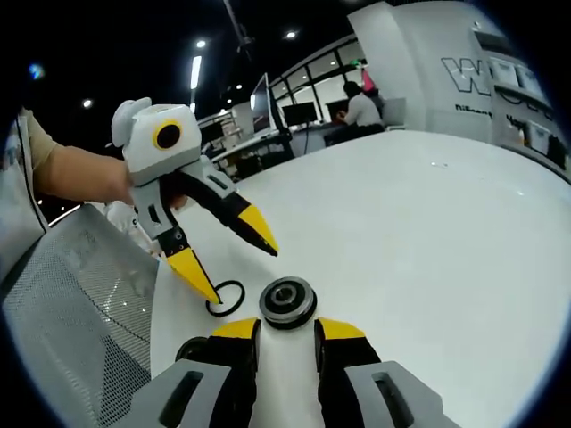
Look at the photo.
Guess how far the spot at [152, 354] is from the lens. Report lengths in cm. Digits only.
12.1
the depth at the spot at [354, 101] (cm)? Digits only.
155.6
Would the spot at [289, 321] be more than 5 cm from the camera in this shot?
yes
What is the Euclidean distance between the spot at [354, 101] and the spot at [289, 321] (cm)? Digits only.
210.5
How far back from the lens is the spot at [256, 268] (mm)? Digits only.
202
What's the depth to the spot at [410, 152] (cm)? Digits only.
41.8
